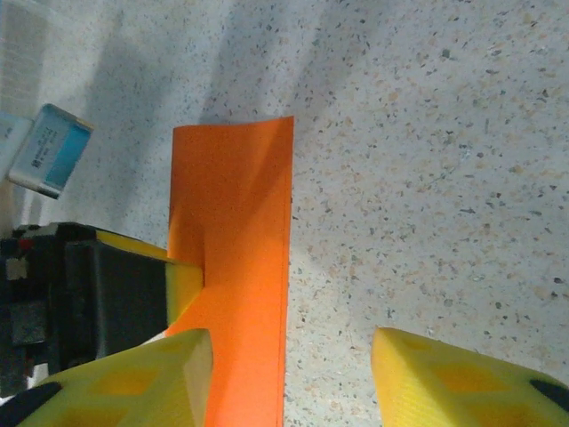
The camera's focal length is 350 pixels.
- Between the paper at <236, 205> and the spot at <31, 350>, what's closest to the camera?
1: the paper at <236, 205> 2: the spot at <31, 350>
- 2: the spot at <31, 350>
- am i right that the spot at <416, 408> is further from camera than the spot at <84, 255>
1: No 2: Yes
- 1: No
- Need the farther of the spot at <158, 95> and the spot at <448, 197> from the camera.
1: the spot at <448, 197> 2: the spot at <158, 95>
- 2: the spot at <158, 95>
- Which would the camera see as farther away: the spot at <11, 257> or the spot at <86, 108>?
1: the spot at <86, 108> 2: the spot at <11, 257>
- 1: the spot at <86, 108>
